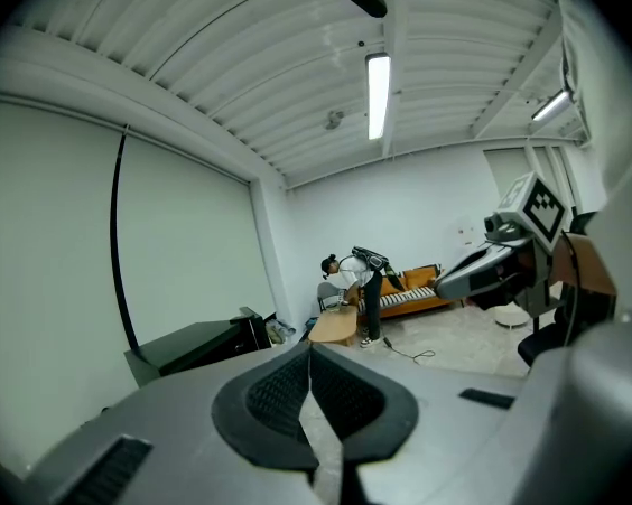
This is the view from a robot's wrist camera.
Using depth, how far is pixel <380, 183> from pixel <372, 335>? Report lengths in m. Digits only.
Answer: 2.60
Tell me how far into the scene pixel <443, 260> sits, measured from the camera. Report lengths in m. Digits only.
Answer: 2.69
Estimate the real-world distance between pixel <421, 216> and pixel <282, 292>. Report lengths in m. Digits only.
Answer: 2.73
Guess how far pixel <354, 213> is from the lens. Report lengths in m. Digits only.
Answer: 3.08
